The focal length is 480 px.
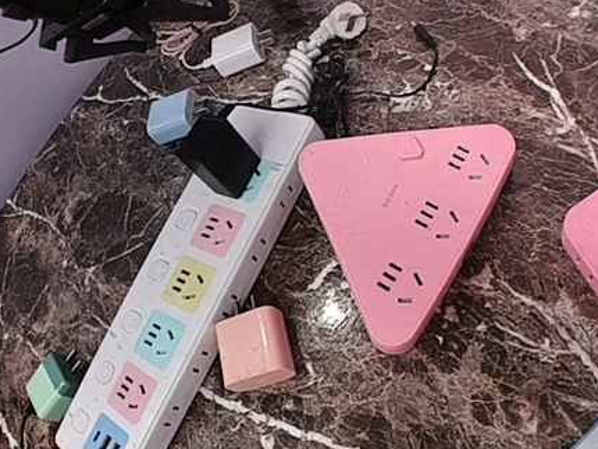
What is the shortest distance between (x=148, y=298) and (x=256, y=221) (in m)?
0.094

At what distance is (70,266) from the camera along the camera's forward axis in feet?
1.351

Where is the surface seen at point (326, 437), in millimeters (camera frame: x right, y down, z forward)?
(18, 125, 261)

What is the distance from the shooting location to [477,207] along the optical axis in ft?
0.847

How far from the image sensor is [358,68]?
0.380 metres

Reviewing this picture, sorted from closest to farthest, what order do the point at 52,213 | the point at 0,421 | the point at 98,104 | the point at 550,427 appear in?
the point at 550,427 < the point at 0,421 < the point at 52,213 < the point at 98,104

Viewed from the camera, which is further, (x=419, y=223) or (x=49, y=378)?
(x=49, y=378)

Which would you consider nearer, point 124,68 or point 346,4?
point 346,4

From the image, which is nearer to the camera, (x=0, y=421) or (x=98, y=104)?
(x=0, y=421)

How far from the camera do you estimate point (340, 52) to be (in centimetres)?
39.7

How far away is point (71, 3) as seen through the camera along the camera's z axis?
24.7cm

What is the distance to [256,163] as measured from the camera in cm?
33.0

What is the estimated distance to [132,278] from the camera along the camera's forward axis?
37.3cm

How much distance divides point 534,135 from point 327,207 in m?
0.154

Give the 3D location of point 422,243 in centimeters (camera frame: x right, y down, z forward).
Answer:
(6.8, 1.0, 25.8)

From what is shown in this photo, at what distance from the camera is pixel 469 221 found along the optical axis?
25.7 centimetres

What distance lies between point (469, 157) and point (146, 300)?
23.3cm

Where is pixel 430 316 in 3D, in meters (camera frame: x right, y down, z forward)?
(0.073, 0.049, 0.252)

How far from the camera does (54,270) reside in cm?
41.9

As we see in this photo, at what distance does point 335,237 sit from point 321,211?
1.8 centimetres

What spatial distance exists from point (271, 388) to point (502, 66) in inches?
11.22

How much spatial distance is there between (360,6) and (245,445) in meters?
0.381

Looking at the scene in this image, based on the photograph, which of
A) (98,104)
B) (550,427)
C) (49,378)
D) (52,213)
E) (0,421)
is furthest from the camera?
(98,104)
